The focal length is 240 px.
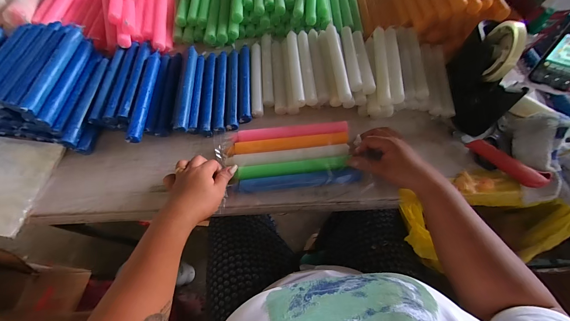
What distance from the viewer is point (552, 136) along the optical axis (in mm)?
388

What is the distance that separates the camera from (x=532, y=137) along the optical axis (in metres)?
0.415

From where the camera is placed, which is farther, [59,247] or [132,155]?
[59,247]

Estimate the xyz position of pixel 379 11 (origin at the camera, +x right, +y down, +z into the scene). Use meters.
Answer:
(0.234, -0.369, 0.602)

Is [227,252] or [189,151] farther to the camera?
[227,252]

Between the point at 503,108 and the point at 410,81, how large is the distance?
15.4cm

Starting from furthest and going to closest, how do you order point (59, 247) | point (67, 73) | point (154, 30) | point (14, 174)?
1. point (59, 247)
2. point (154, 30)
3. point (67, 73)
4. point (14, 174)

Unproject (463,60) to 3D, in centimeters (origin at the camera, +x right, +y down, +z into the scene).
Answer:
(35.7, -20.0, 48.6)

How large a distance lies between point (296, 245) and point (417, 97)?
923 mm

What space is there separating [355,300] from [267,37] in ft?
1.732

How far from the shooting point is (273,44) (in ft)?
1.766

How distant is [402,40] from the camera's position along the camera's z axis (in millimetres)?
515

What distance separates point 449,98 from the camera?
469mm

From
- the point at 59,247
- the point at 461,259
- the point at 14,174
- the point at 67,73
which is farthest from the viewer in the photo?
the point at 59,247

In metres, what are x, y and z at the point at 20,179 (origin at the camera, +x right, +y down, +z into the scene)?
(-0.428, 0.031, 0.393)

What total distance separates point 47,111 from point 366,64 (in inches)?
21.98

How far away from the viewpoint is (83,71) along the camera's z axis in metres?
0.461

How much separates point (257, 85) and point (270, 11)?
0.666 ft

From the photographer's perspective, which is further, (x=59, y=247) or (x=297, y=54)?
(x=59, y=247)

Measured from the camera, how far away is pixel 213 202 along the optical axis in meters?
0.331

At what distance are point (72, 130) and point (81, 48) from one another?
187mm

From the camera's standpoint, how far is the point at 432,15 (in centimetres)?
50.3

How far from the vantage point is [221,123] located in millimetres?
431
